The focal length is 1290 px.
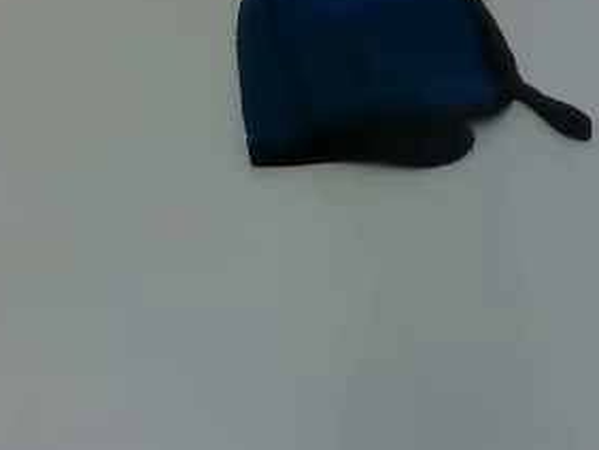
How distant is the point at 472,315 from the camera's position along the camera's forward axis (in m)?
0.542

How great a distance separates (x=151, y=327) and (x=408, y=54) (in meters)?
0.180

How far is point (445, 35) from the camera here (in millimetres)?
612

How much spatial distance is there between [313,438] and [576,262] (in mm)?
142

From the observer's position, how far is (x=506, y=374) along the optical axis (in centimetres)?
52.8

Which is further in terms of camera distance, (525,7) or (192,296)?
(525,7)

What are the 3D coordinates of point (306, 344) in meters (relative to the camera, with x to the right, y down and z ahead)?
(0.003, 0.050, 0.530)

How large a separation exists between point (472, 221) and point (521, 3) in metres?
0.134

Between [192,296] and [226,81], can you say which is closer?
[192,296]

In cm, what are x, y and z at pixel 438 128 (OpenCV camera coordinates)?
(6.3, -4.4, 58.5)

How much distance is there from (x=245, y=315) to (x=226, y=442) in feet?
0.190

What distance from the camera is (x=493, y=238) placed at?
1.849 feet

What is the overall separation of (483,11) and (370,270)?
154 millimetres

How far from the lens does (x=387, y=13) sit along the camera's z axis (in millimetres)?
618

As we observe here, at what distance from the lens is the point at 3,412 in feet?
1.662

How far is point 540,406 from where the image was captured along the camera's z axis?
0.521 m

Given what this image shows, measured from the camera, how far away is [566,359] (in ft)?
1.748

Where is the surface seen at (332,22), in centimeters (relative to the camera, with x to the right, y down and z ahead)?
(1.5, -9.6, 61.2)

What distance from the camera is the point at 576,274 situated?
556 mm

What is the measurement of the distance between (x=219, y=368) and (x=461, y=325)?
0.103 meters
